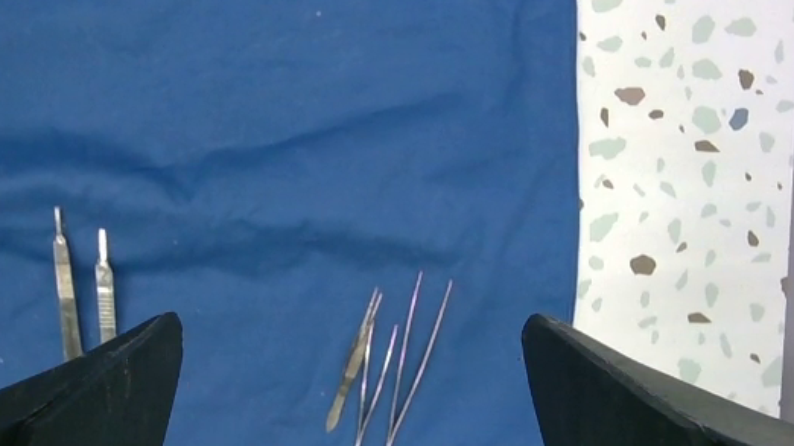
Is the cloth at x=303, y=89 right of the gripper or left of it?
left
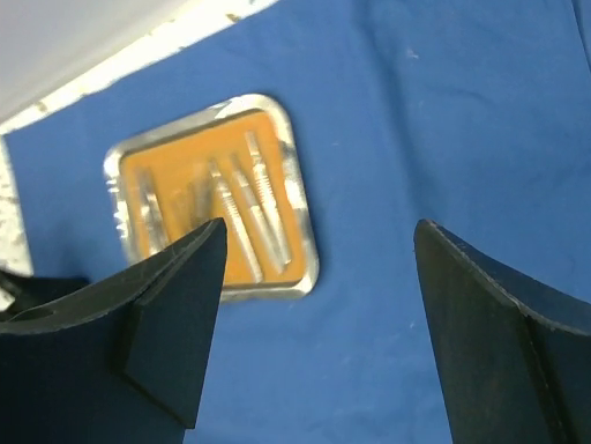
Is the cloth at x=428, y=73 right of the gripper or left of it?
right
